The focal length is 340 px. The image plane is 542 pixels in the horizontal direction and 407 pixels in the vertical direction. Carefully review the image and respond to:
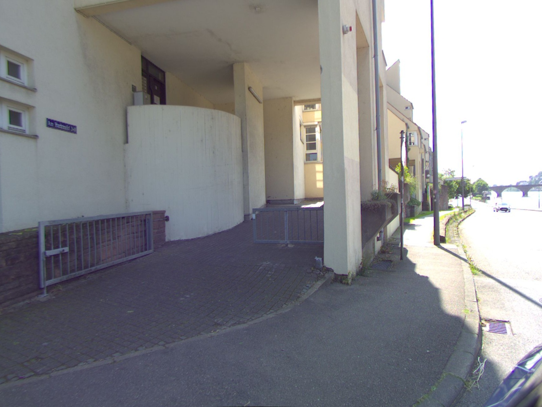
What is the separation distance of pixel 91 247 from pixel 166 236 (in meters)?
2.59

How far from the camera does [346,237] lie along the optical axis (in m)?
5.52

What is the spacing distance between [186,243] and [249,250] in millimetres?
1749

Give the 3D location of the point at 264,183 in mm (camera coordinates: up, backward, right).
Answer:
(679, -11745, -230)

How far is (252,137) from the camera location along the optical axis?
405 inches

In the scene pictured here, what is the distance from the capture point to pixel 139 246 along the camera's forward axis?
266 inches

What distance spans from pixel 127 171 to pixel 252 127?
158 inches

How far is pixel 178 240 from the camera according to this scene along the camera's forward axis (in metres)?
7.88

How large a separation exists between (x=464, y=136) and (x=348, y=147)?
128 ft

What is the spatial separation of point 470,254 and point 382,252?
7.87 feet

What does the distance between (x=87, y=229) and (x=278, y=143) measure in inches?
360

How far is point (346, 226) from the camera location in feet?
18.1

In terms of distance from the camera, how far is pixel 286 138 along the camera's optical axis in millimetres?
13284

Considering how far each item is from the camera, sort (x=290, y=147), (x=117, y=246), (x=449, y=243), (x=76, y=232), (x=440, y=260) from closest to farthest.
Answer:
1. (x=76, y=232)
2. (x=117, y=246)
3. (x=440, y=260)
4. (x=449, y=243)
5. (x=290, y=147)

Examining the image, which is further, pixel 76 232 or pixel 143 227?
pixel 143 227

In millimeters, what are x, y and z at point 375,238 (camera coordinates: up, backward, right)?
(-852, -8539, 2592)

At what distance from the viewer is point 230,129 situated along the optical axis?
8.92 metres

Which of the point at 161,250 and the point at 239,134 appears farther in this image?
the point at 239,134

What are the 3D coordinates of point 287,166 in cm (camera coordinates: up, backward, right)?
(143, -1335, 66)

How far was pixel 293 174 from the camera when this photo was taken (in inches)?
525

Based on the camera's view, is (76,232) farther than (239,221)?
No

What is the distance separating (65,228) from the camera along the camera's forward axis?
4803 mm

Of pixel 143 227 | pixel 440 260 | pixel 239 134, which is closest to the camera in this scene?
pixel 143 227
